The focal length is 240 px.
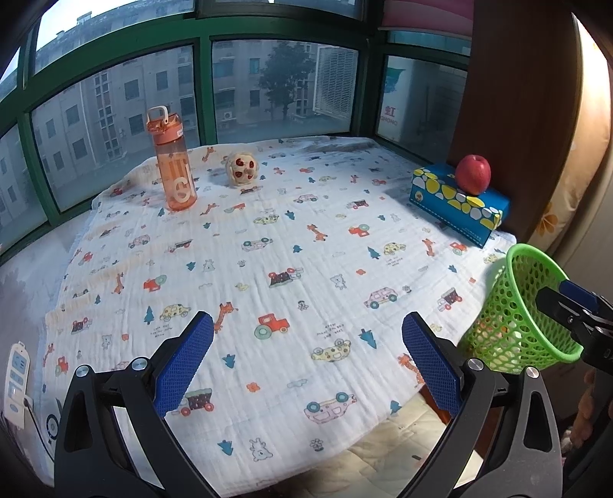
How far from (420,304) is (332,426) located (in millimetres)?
209

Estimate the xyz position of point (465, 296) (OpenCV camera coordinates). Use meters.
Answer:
(0.255, 0.080, 0.317)

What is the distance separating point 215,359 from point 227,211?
306mm

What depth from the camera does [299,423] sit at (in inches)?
7.67

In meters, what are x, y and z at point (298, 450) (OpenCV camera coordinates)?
(-0.010, 0.203, 0.171)

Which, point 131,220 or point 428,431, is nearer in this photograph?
point 428,431

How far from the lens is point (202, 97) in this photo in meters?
0.53

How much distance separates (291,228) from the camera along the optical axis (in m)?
0.44

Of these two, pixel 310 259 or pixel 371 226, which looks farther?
pixel 371 226

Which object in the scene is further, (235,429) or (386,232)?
(386,232)

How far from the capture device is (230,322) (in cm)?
28.7

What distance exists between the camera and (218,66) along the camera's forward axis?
50.5 cm

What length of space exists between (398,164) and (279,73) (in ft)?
1.65

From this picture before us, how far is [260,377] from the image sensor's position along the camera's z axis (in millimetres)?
235

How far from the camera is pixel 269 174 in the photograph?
61.1cm

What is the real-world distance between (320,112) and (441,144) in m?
0.76

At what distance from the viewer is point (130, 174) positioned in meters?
0.54
